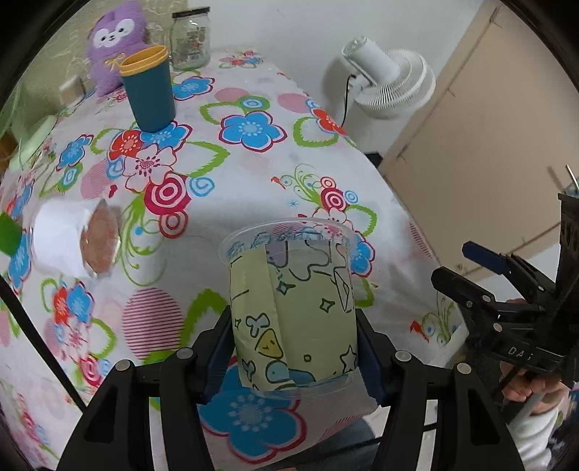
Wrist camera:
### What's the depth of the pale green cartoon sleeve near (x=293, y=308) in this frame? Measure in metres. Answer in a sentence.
The pale green cartoon sleeve near (x=293, y=308) sits 0.083 m from the camera.

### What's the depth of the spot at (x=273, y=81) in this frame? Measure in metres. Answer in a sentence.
The spot at (x=273, y=81) sits 0.303 m from the camera.

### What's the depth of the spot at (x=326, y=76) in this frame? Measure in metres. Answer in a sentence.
The spot at (x=326, y=76) sits 0.588 m from the camera.

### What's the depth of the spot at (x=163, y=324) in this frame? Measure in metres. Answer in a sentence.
The spot at (x=163, y=324) sits 0.148 m from the camera.

